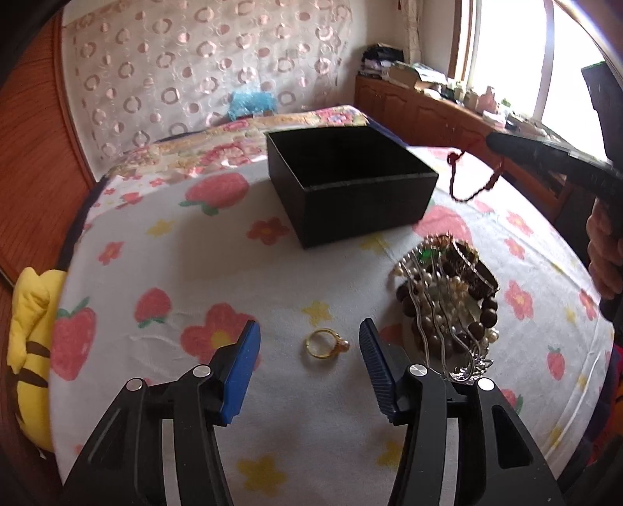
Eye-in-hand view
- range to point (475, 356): 11.8 cm
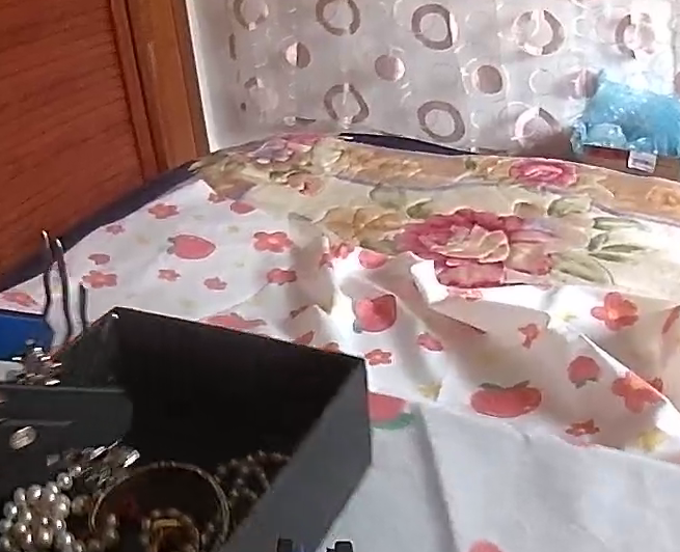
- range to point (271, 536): 18.1 cm
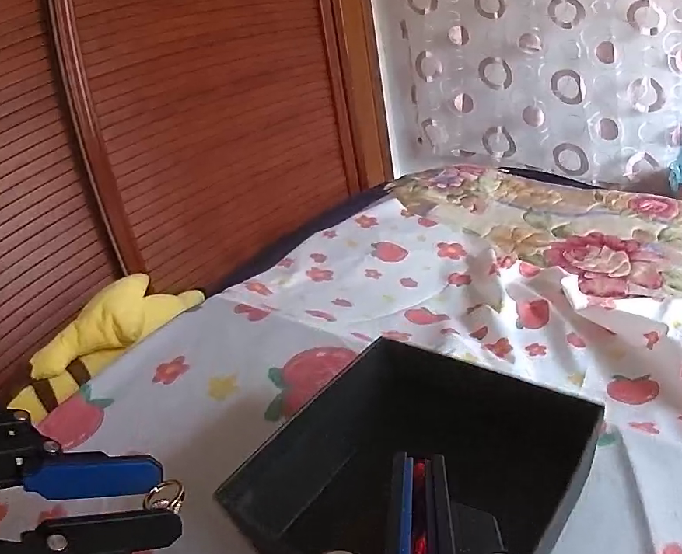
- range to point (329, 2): 113.3 cm
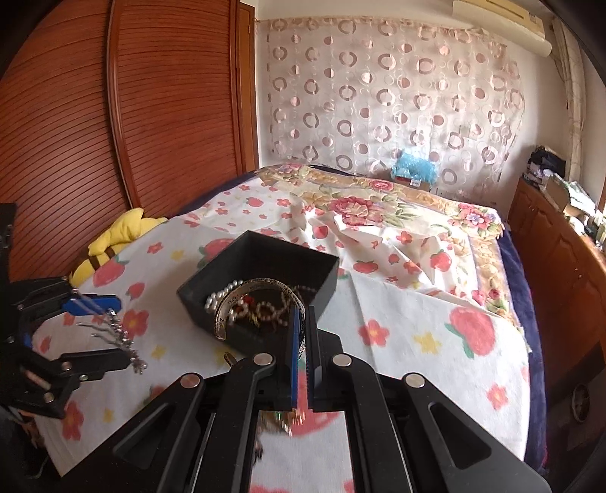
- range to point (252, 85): 172.6 cm
